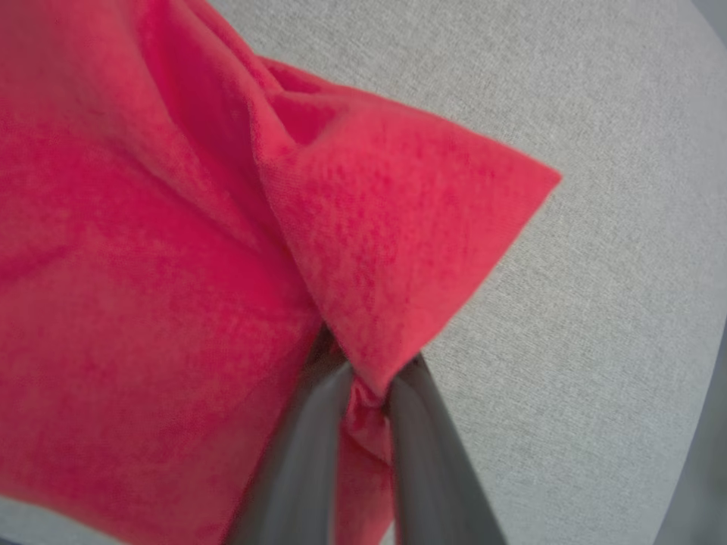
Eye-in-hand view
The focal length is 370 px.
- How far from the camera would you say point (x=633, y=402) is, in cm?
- 23.4cm
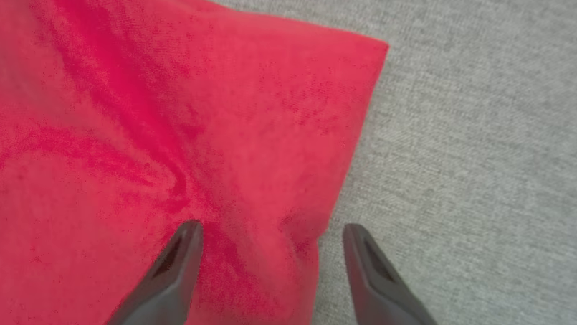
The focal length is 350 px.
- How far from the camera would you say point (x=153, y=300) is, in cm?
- 7.1cm
